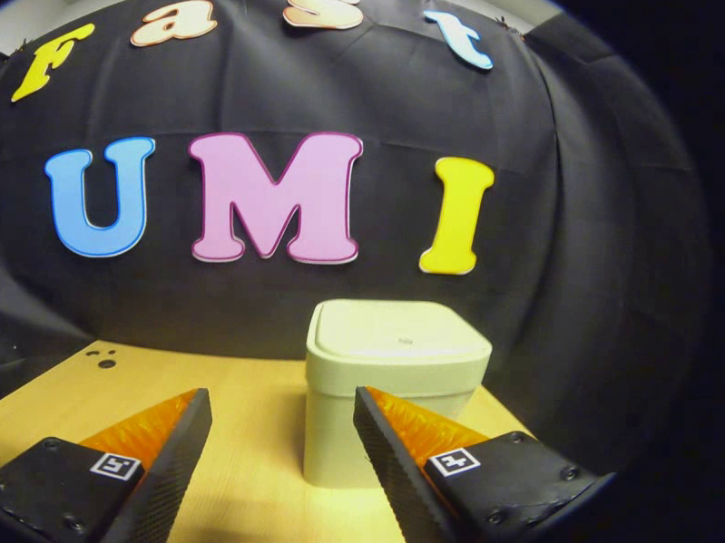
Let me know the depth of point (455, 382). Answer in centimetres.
It's about 25.2 centimetres away.

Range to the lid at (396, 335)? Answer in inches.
It's 12.2 inches away.

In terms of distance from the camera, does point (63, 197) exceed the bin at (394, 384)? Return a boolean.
true

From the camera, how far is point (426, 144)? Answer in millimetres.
Close to 569 millimetres.

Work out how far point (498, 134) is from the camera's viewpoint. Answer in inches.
About 23.4 inches.

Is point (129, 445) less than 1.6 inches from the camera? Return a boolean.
false

